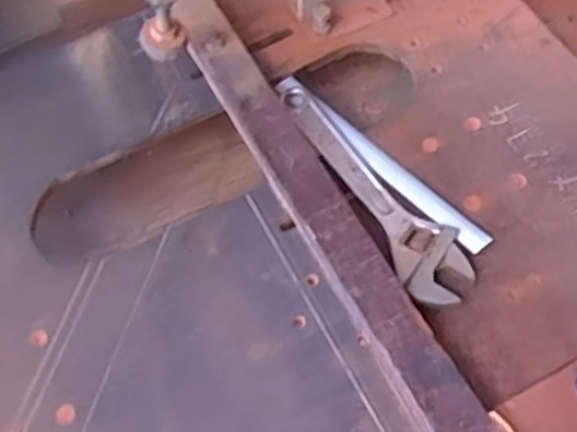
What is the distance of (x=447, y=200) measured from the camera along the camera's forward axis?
19.34 inches

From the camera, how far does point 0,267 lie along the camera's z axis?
504mm

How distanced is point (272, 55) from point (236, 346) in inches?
9.01

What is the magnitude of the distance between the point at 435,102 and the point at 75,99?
0.888 feet

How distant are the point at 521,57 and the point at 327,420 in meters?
0.305

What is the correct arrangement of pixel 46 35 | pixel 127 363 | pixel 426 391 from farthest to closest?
pixel 46 35 → pixel 127 363 → pixel 426 391

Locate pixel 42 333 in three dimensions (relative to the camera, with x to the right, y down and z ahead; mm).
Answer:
(-160, 76, 478)

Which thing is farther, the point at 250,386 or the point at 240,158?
the point at 240,158

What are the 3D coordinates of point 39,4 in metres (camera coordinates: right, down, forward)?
(-0.227, -0.193, 0.674)

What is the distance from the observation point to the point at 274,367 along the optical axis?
17.86 inches

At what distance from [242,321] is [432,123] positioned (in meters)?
0.196

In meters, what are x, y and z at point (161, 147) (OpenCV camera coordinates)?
(-0.101, -0.054, 0.581)

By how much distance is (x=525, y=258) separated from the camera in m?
0.469

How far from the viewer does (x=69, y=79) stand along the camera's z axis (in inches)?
22.55

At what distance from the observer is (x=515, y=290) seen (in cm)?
46.1

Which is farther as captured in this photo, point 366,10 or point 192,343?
point 366,10

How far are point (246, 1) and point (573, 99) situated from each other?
25.9cm

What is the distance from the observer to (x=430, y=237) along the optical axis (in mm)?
471

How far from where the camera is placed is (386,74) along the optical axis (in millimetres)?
608

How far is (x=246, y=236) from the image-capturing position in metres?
0.494

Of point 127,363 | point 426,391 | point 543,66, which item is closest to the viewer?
point 426,391

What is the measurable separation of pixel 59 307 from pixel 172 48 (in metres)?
0.194

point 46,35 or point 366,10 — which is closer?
point 366,10
